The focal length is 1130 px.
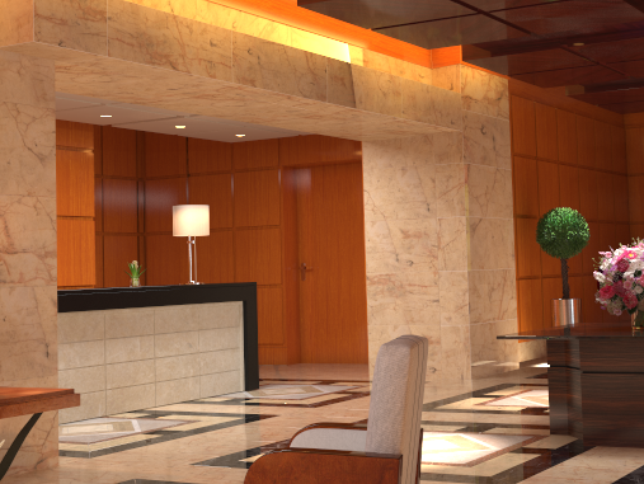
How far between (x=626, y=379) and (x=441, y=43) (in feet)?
13.2

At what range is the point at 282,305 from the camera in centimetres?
1530

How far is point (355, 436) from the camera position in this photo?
182 inches

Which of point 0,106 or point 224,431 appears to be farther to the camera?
point 224,431

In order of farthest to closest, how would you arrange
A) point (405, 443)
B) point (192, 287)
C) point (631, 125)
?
point (631, 125), point (192, 287), point (405, 443)

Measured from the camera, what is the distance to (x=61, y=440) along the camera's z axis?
354 inches

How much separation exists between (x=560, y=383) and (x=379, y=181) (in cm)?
529

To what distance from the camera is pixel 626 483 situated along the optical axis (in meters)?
6.20

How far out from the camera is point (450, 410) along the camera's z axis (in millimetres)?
9705

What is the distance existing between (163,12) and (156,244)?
8504 millimetres

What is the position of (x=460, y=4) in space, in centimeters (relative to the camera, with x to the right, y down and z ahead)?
(108, -186, 870)

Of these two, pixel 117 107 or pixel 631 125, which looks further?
pixel 631 125

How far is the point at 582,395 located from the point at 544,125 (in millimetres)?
8286

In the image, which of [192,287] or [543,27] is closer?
[543,27]

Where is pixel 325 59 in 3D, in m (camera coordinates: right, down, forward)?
(0.04, -1.64, 10.08)

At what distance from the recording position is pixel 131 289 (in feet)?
34.8

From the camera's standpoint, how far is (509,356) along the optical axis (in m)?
13.2

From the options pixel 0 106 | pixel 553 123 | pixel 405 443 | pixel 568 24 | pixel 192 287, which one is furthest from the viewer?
pixel 553 123

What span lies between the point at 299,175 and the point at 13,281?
8.34 metres

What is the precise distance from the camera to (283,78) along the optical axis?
31.2ft

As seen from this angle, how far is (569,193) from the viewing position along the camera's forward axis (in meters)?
16.0

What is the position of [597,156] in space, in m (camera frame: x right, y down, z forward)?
(4.26, -1.31, 17.10)

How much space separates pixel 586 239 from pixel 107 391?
651 cm
